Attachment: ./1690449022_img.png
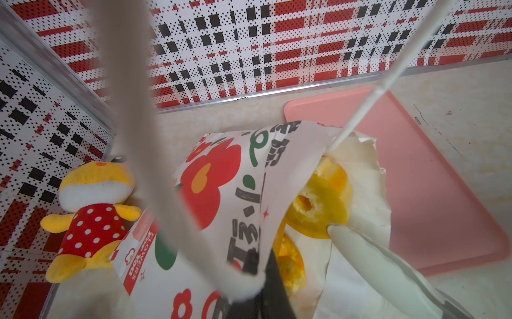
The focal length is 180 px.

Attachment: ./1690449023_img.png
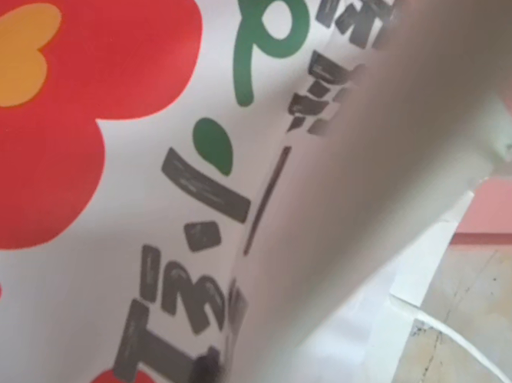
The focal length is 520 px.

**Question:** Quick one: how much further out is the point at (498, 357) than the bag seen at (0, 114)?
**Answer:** 16 cm.

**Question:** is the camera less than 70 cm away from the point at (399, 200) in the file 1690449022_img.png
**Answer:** Yes.

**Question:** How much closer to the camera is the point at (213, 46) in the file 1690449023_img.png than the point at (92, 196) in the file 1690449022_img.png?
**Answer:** 15 cm.

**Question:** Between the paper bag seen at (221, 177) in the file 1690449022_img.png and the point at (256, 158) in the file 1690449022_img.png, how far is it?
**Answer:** 3 cm.

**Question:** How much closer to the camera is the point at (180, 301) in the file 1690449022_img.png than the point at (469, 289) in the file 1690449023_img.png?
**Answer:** 20 cm.

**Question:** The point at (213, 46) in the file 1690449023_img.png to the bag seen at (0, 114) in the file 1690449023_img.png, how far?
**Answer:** 7 cm.

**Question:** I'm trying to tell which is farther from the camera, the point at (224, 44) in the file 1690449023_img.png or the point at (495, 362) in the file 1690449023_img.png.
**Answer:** The point at (495, 362) in the file 1690449023_img.png.

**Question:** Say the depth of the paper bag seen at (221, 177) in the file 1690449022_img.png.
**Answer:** 16 cm.

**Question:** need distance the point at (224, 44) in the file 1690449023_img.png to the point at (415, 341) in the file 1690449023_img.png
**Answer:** 22 cm.

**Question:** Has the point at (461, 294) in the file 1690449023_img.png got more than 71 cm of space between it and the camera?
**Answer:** No.

